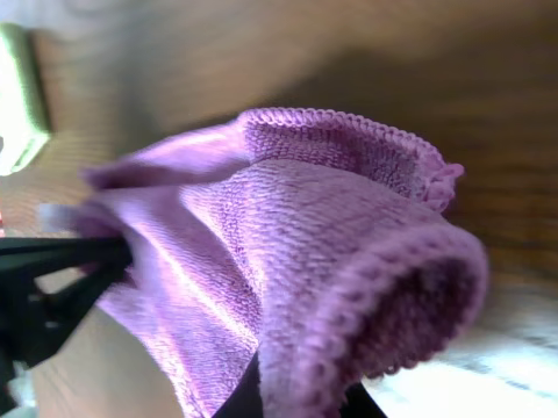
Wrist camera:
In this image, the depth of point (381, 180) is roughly 114 mm.
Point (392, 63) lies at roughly 108 mm from the camera.
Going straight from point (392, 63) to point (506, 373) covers 91 mm.
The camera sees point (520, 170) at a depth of 88 mm.
